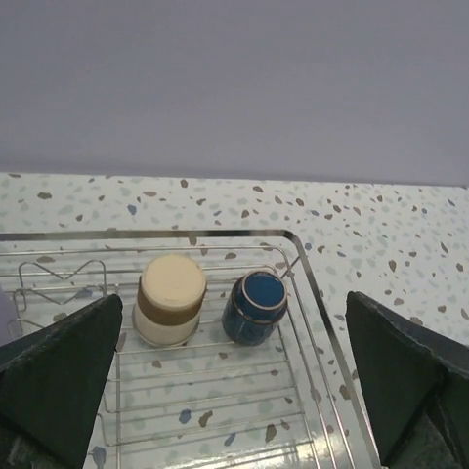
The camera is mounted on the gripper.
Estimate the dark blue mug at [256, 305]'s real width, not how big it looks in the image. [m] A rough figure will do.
My estimate is 0.06 meters.

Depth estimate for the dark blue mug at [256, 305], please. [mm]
392 millimeters.

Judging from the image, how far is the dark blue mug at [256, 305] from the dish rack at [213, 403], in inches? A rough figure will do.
Straight line: 5 inches.

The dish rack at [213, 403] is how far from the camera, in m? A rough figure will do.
The dish rack at [213, 403] sits about 0.42 meters away.

